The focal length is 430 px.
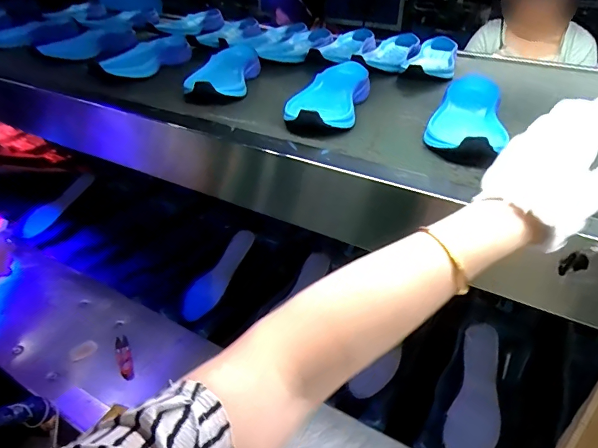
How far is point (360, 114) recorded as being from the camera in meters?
0.67

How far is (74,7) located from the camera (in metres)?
1.39

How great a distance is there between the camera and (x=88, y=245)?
3.767ft

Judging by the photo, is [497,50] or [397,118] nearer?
[397,118]

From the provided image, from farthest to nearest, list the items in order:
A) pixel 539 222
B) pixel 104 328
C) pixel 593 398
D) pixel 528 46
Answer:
pixel 528 46, pixel 104 328, pixel 593 398, pixel 539 222

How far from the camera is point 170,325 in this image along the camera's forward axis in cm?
91.6

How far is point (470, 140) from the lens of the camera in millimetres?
491

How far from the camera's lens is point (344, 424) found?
0.68m

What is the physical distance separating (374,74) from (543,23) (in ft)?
2.62

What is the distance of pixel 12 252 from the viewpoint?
0.96 meters

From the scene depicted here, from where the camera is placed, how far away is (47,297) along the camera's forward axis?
98.0 cm

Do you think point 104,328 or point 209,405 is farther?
point 104,328

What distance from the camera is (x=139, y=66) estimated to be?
828 mm

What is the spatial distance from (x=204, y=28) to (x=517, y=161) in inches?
45.77

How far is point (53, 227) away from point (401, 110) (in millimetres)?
1028

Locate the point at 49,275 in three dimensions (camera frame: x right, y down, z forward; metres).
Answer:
(-0.575, 0.118, 1.000)

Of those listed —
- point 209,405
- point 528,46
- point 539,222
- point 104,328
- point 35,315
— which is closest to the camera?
point 209,405

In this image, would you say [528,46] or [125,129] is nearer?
[125,129]

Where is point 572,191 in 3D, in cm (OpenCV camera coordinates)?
(22.5, -2.7, 35.7)

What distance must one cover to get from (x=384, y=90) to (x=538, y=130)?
451mm

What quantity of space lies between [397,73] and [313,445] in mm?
703

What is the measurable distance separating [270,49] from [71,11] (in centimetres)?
78.7

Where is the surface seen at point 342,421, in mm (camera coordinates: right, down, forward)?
(68, 311, 682)
